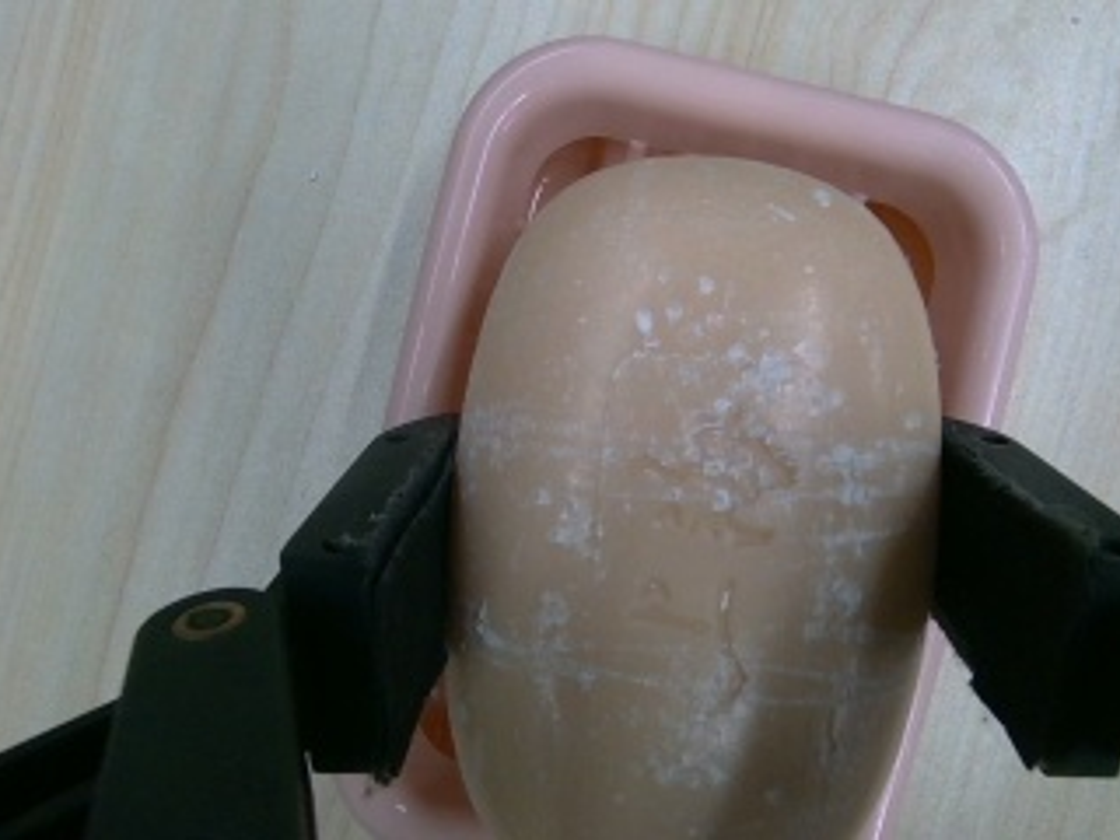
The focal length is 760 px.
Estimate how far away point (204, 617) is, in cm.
6.7
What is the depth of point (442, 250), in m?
0.116
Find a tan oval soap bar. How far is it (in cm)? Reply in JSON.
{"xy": [698, 428], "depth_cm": 7.5}
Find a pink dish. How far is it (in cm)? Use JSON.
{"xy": [596, 103], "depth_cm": 11.4}
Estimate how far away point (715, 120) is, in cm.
11.4
